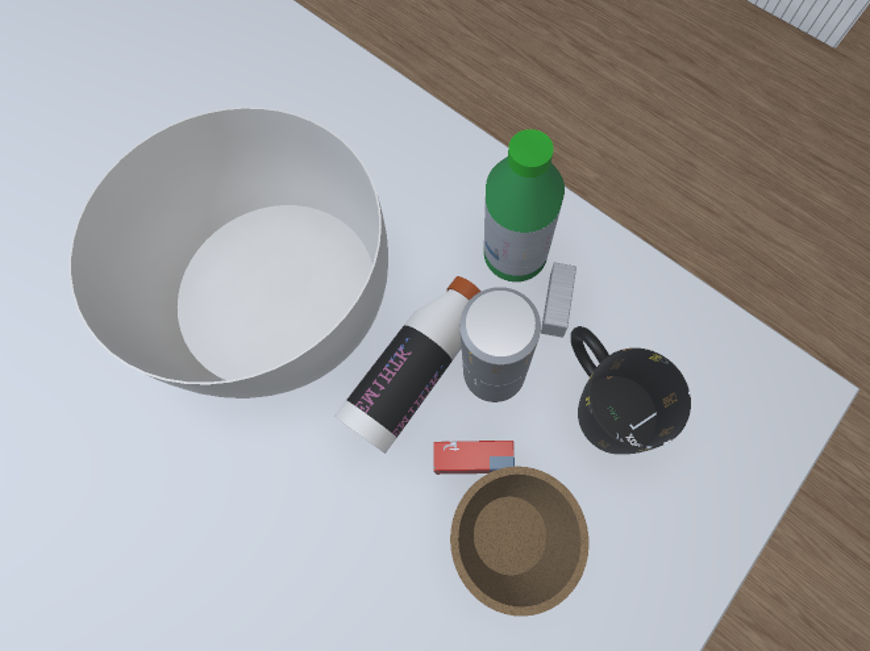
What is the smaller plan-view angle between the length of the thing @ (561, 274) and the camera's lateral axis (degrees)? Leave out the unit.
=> 78
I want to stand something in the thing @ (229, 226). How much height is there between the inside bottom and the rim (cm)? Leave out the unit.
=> 11.3
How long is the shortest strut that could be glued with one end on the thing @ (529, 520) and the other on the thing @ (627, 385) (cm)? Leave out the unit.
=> 5.2
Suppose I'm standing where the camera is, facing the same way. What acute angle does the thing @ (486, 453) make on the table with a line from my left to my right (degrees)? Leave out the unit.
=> 0
